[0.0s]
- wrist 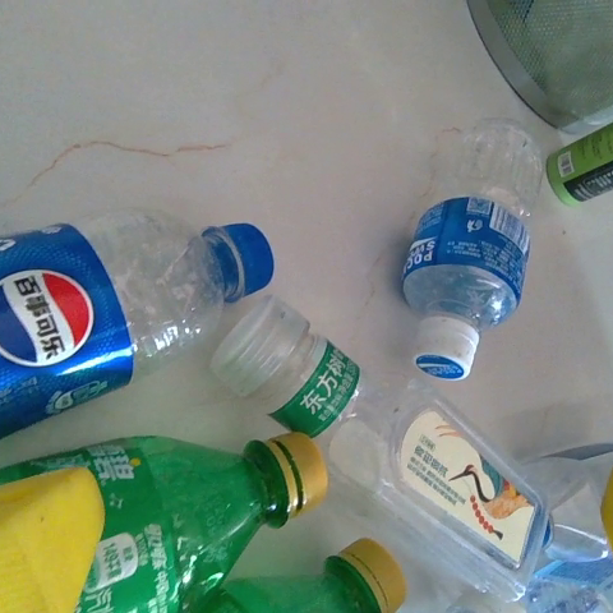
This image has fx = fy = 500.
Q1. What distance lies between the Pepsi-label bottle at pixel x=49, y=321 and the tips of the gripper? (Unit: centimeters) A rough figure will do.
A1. 10 cm.

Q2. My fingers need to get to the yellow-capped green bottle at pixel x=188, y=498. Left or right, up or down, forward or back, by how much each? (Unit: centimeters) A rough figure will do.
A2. 5 cm to the left, 4 cm down, 4 cm forward.

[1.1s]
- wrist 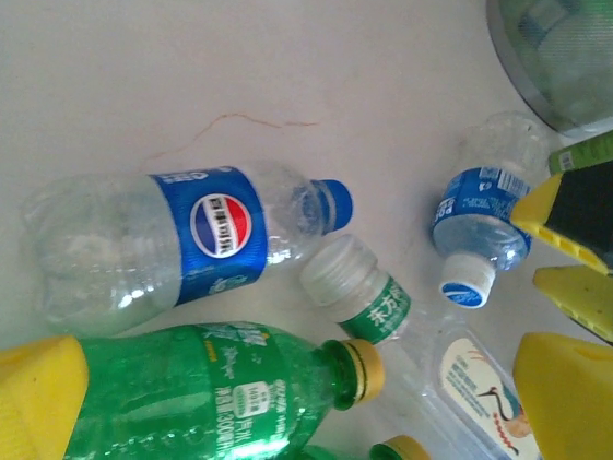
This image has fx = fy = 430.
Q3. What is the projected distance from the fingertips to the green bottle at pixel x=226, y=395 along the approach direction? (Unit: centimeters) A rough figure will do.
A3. 4 cm.

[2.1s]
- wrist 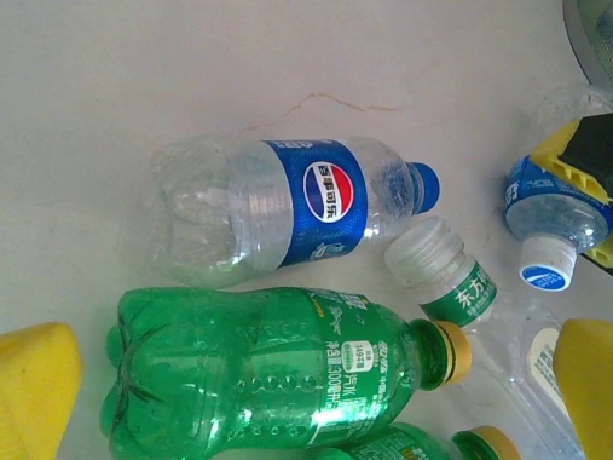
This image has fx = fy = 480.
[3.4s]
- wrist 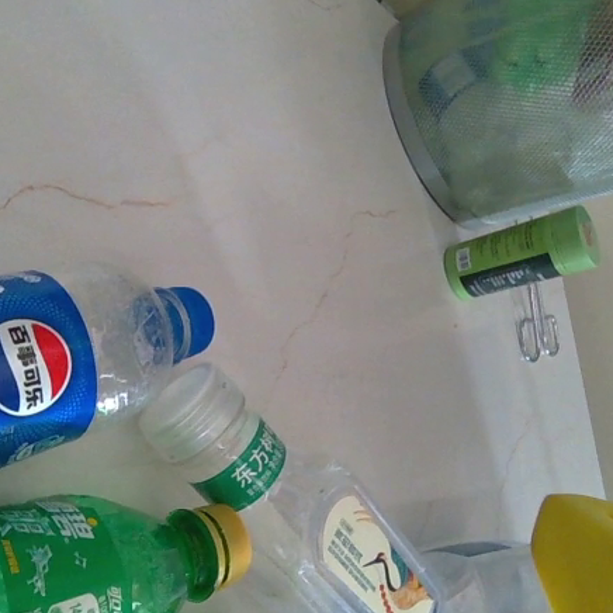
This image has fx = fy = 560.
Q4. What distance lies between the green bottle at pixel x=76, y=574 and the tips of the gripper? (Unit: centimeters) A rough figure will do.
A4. 7 cm.

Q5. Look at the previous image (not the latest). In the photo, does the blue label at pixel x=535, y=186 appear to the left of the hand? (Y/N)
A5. N.

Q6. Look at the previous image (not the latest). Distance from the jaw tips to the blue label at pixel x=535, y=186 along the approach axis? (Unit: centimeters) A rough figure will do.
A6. 20 cm.

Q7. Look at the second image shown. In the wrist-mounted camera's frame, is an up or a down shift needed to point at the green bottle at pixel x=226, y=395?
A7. Down.

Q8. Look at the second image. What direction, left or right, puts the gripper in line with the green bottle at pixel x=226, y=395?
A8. Left.

